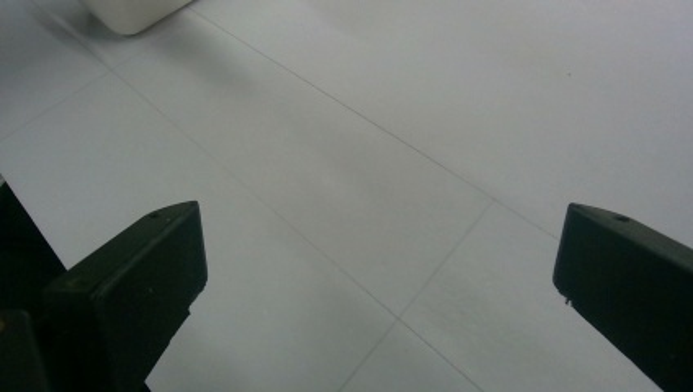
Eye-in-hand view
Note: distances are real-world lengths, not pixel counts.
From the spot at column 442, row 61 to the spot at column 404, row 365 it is twenty-two centimetres.
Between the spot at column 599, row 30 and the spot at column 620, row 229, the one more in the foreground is the spot at column 620, row 229.
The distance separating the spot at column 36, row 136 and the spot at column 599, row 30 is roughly forty-four centimetres.
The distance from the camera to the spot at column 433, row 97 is twenty-six centimetres.
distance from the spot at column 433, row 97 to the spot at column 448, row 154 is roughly five centimetres
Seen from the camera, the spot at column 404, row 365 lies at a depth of eighteen centimetres.
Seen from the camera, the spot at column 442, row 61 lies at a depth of twenty-seven centimetres.
